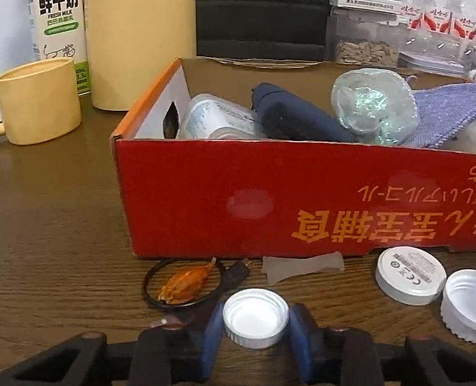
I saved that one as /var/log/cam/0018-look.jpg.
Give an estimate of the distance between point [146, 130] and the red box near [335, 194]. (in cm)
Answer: Estimated: 11.1 cm.
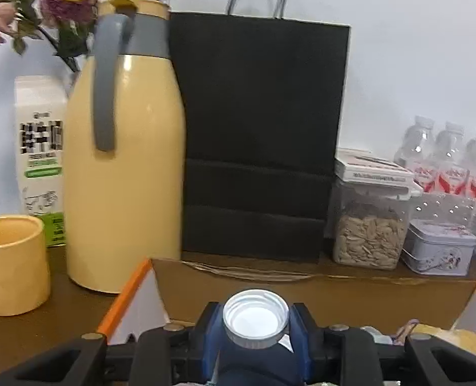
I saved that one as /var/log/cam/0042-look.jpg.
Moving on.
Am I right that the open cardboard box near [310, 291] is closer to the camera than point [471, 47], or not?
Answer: Yep
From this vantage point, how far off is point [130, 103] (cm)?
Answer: It's roughly 34.7 cm from the lens.
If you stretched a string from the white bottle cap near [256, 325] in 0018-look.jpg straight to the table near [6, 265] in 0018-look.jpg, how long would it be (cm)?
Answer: Roughly 16.1 cm in a straight line.
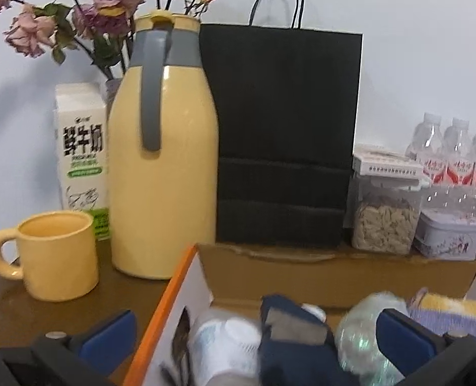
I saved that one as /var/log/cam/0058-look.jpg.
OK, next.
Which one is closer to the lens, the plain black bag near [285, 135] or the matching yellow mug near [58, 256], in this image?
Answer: The matching yellow mug is nearer the lens.
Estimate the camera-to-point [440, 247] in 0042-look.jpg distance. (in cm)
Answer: Somewhere near 49.0 cm.
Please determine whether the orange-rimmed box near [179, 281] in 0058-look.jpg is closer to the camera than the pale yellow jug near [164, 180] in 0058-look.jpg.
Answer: Yep
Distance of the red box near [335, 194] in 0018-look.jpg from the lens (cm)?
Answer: Roughly 18.0 cm from the viewpoint.
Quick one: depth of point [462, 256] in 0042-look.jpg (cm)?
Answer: 49.4 cm from the camera.
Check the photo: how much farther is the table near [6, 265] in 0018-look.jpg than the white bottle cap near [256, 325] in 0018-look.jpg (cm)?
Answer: Close to 4.4 cm.
